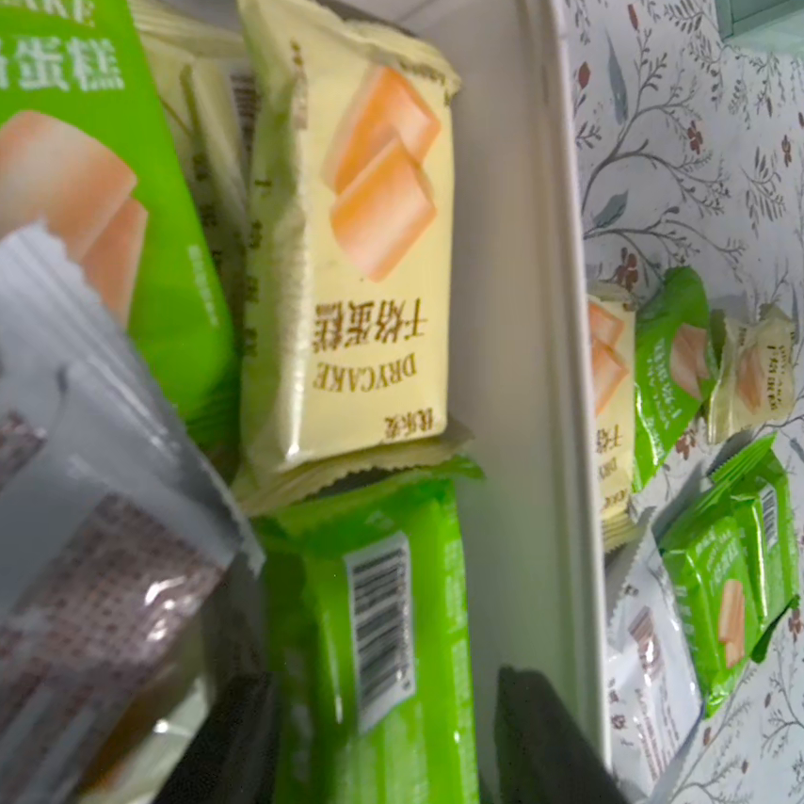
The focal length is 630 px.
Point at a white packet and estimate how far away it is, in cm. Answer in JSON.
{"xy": [652, 686], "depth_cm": 21.1}
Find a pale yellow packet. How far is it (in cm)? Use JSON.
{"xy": [351, 180], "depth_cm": 10.6}
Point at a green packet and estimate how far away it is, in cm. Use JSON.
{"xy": [376, 792], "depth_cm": 8.8}
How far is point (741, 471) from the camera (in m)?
0.287
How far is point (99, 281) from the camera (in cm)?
8.5
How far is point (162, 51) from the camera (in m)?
0.107
